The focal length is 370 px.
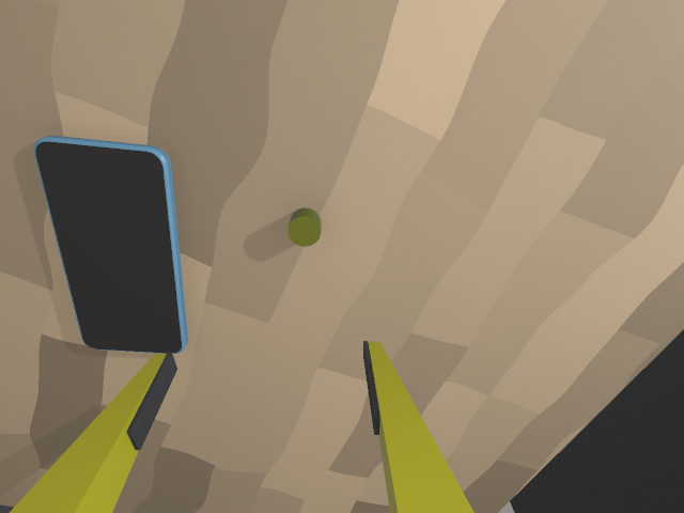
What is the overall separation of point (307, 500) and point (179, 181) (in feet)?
1.037

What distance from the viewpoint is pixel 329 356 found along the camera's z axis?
27.2cm

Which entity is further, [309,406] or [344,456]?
[344,456]

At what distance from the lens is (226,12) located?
17.5 cm

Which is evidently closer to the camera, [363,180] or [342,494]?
[363,180]

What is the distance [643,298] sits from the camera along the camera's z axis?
0.259 metres

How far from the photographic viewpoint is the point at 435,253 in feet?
0.777

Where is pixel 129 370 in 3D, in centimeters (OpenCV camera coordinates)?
(-15.6, 8.4, 27.1)

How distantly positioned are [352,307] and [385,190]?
0.084m

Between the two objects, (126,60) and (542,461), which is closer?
(126,60)

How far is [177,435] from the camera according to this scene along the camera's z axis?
30.4 cm

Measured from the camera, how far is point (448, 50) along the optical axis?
0.185 meters

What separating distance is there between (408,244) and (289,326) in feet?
0.332

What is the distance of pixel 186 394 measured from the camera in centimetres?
28.4

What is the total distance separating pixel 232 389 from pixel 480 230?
0.215 m

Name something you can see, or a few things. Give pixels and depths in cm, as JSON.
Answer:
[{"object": "cap", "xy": [305, 227], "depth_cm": 20.9}, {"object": "phone", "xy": [117, 241], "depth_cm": 21.6}]

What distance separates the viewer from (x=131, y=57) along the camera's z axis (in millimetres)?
181

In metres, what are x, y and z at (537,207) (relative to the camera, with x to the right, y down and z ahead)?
(0.120, -0.030, 0.225)
